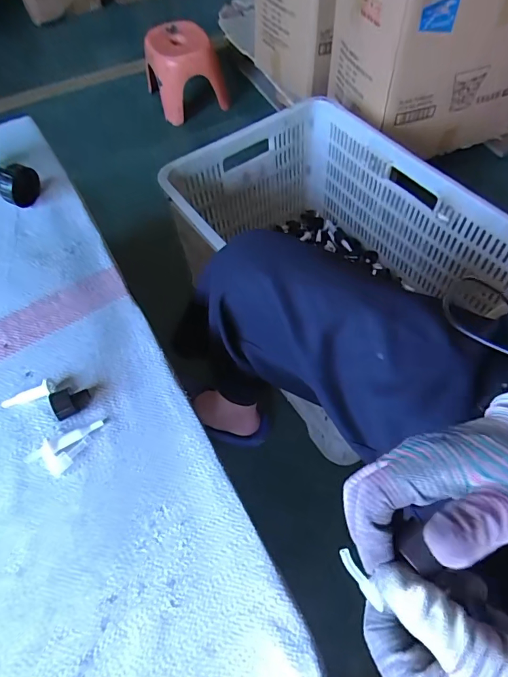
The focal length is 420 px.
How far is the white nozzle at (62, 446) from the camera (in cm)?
42.8
